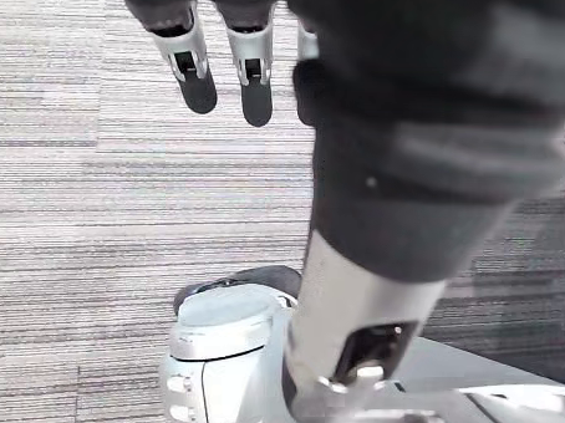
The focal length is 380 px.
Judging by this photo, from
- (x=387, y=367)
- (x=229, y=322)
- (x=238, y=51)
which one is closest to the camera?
(x=387, y=367)

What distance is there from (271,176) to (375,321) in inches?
22.49

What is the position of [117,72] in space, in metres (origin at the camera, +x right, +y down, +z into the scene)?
(-0.276, -0.233, 0.642)

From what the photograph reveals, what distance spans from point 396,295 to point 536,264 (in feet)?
2.34

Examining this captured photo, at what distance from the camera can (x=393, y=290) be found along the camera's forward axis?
0.216 ft

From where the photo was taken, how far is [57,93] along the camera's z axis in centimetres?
61.9

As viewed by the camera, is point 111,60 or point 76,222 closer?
point 76,222

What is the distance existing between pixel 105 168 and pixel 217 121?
19.3 cm

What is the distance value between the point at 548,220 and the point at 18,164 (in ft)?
2.90

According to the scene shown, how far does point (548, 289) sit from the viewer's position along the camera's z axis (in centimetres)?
63.1

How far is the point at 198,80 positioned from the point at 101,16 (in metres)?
0.64

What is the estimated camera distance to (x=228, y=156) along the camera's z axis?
63.4cm

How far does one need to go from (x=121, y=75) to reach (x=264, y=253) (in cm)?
38.4

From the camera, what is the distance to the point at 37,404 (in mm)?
524

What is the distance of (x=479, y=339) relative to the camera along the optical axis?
0.60m

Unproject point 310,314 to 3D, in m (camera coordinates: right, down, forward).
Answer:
(0.006, 0.021, 0.078)

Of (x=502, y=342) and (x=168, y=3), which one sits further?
(x=502, y=342)

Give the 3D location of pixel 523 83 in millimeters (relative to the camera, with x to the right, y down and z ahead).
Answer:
(31, -16, 47)

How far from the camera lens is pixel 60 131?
0.60 metres

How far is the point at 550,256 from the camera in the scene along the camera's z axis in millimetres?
645

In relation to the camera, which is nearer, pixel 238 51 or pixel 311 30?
pixel 311 30

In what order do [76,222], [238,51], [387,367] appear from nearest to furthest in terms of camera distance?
[387,367] → [238,51] → [76,222]

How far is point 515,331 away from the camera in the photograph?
607 mm
